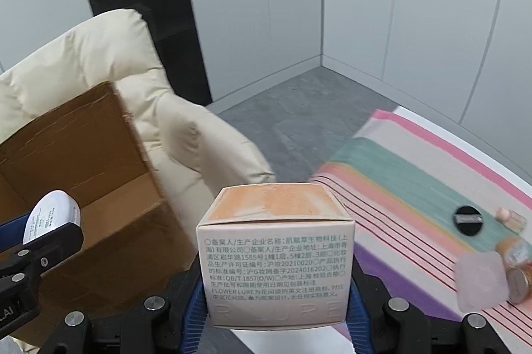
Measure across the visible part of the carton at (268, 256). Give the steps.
True size ≈ 4.9 cm
Edges: (199, 256), (352, 256)
Size in the image = 352 - 199 = 153 px
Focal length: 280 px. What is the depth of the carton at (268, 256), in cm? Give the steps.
Depth = focal length · true size / size in the image = 280 · 4.9 / 153 = 9.0 cm
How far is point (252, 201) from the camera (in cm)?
10.3
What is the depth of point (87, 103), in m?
0.366
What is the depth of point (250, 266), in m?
0.085
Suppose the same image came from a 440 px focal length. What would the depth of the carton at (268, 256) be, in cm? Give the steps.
Depth = focal length · true size / size in the image = 440 · 4.9 / 153 = 14.1 cm
